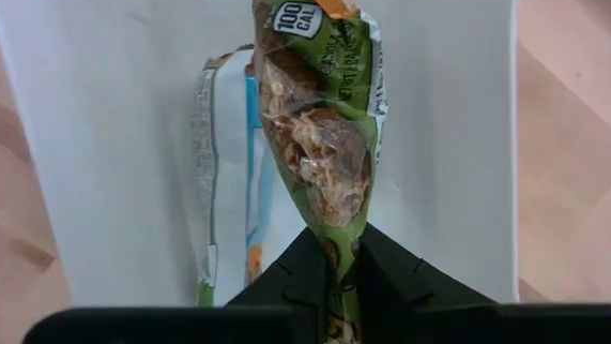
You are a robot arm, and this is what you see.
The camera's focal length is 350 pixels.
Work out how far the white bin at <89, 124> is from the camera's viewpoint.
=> 6.3 inches
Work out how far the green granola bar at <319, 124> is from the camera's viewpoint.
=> 3.1 inches
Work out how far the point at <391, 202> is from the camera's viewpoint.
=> 6.7 inches
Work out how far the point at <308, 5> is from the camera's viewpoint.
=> 3.2 inches
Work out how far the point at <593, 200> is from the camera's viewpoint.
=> 7.0 inches
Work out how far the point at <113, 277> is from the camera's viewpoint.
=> 6.7 inches
